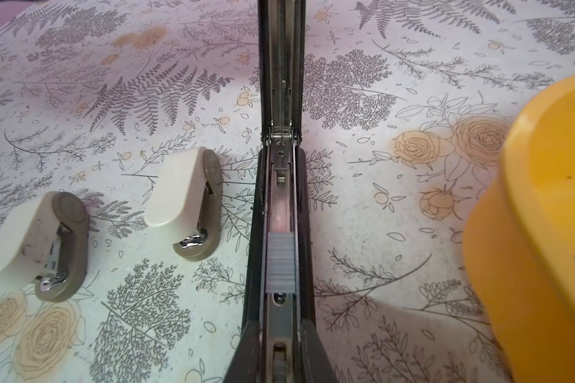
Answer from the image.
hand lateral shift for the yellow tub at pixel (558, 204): right: 0.14 m
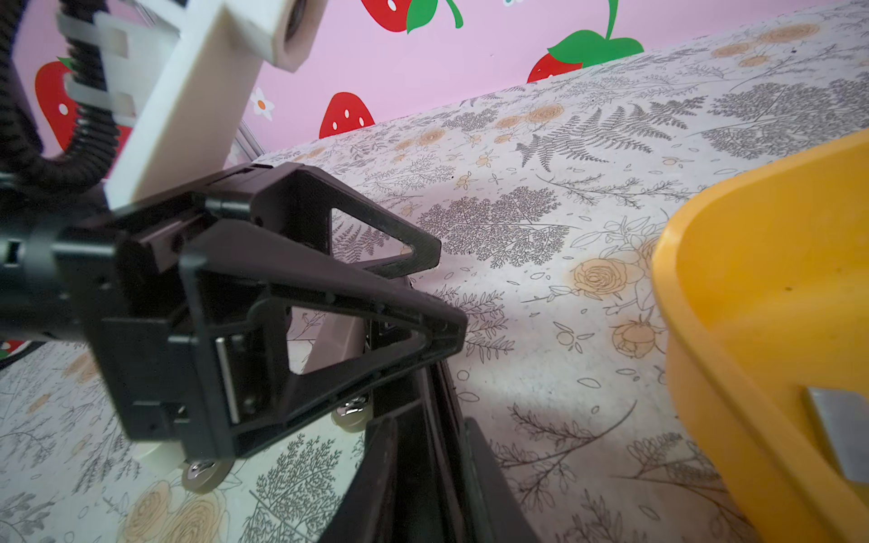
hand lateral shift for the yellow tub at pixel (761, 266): right: 0.13 m
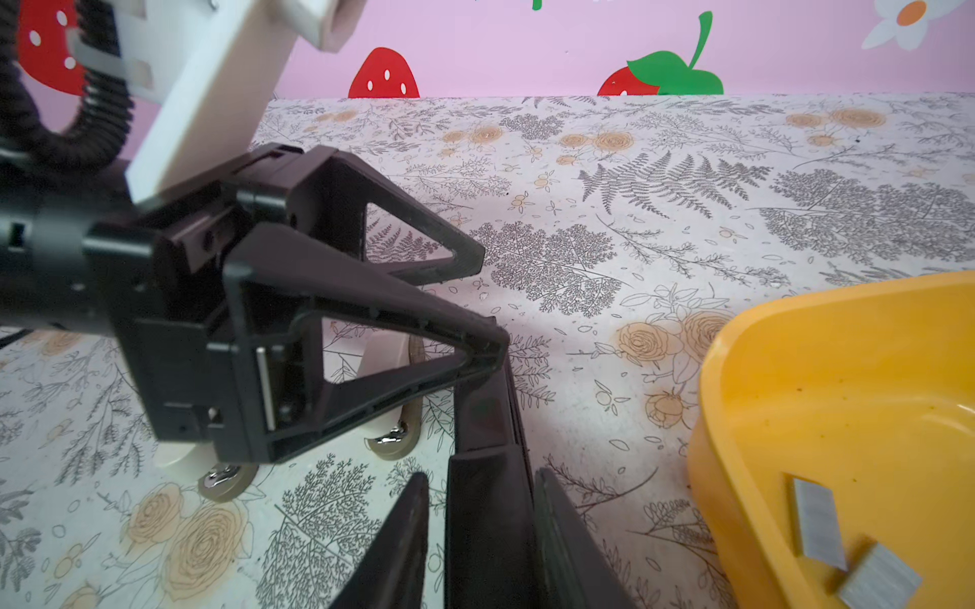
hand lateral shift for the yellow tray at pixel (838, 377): right: 0.16 m
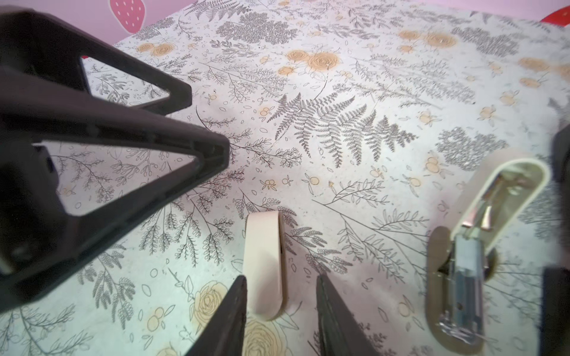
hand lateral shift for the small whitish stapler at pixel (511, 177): right: 0.12 m
